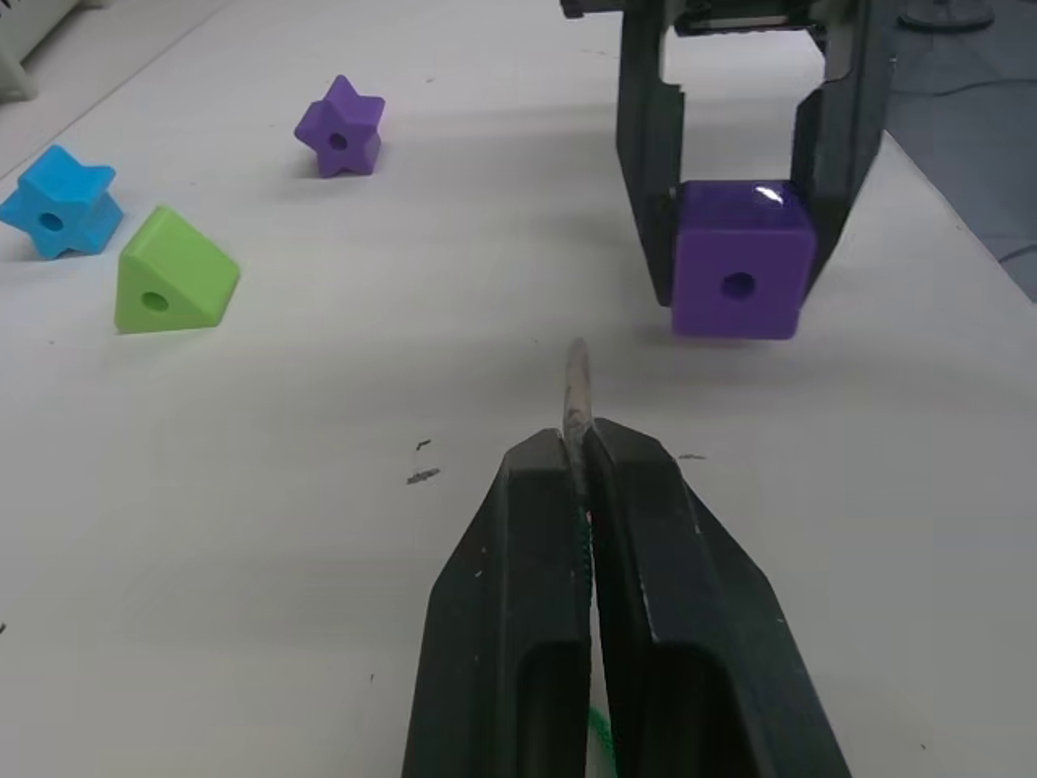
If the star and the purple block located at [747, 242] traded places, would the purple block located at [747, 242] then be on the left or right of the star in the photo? left
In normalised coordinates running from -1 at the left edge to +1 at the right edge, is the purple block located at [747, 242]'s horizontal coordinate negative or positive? positive
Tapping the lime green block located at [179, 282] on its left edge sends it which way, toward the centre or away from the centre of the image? toward the centre
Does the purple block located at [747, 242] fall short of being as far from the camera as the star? yes
